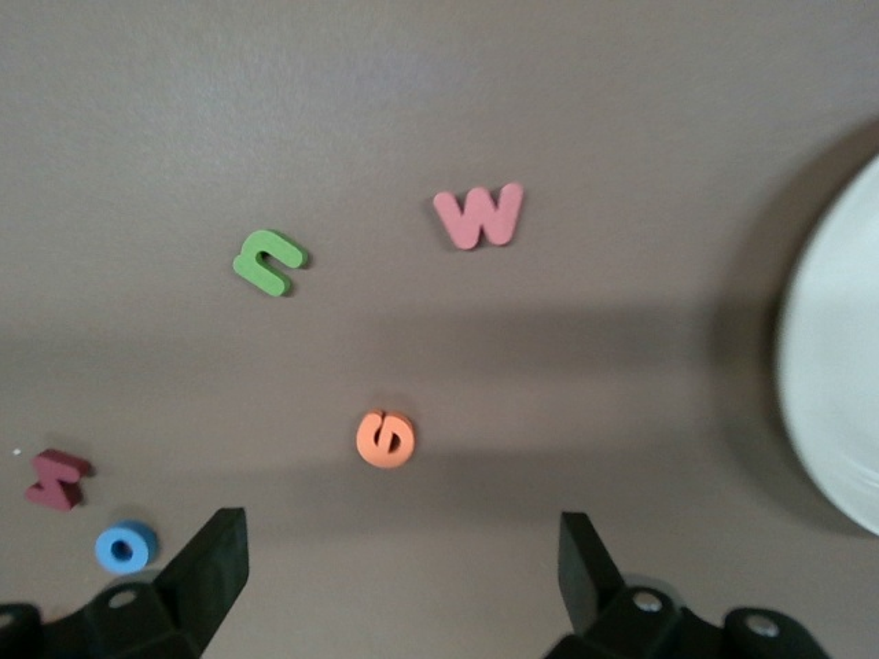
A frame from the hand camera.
In this image, the beige plate at (x=838, y=372) sits on the gripper's right.
The fingertips would draw even with the beige plate at (x=838, y=372) after a forward move of 7 centimeters.
In the tool frame, the up-or-down offset from the tool line to the beige plate at (x=838, y=372) is 3 centimeters up.
